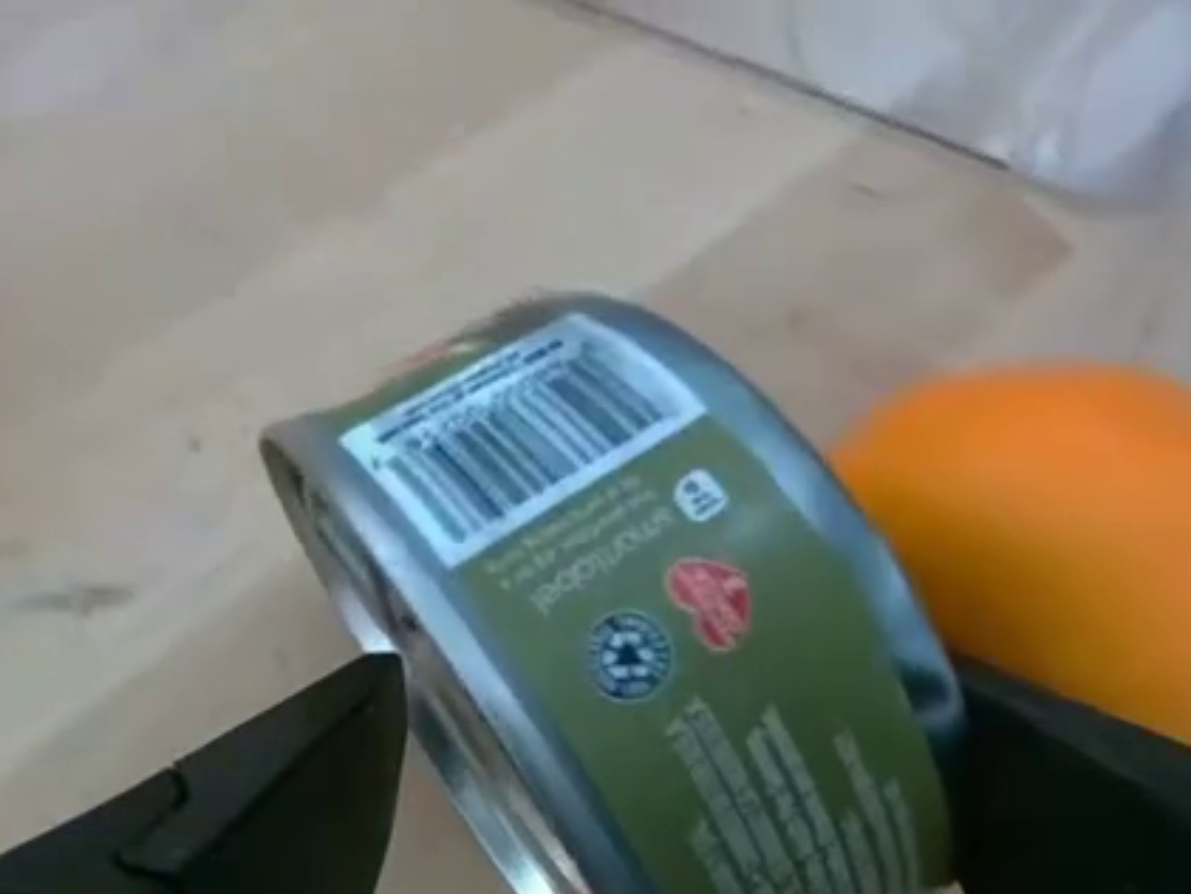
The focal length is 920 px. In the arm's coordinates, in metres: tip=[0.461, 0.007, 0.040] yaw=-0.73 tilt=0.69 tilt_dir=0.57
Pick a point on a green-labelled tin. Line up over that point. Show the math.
Green-labelled tin: at (612, 637)
Spot straight below the gripper: (646, 678)
Error right in the picture ≈ -0.014 m
Error up in the picture ≈ -0.002 m
Picture right, in the arm's axes = (cos(yaw), sin(yaw)) = (cos(-0.73), sin(-0.73)) = (0.745, -0.667)
Picture up, in the arm's axes = (-sin(yaw), cos(yaw)) = (0.667, 0.745)
Move = error right * picture right + error up * picture up = -0.014 * (0.745, -0.667) + (-0.002) * (0.667, 0.745) = (-0.012, 0.008) m
Goal = tip + move = (0.461, 0.007) + (-0.012, 0.008) = (0.449, 0.015) m
Length of the move = sqrt((-0.012)^2 + 0.008^2) = 0.014 m
Already lined up (within 0.02 m)? 0.014 < 0.02, so yes
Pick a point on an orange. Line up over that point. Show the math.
Orange: at (1121, 567)
Spot straight below the gripper: (646, 678)
Error right in the picture ≈ 0.052 m
Error up in the picture ≈ 0.011 m
Picture right, in the arm's axes = (cos(yaw), sin(yaw)) = (cos(-0.73), sin(-0.73)) = (0.745, -0.667)
Picture up, in the arm's axes = (-sin(yaw), cos(yaw)) = (0.667, 0.745)
Move = error right * picture right + error up * picture up = 0.052 * (0.745, -0.667) + 0.011 * (0.667, 0.745) = (0.046, -0.026) m
Goal = tip + move = (0.461, 0.007) + (0.046, -0.026) = (0.507, -0.019) m
Length of the move = sqrt(0.046^2 + (-0.026)^2) = 0.053 m
Already lined up (within 0.02 m)? 0.053 >= 0.02, so no
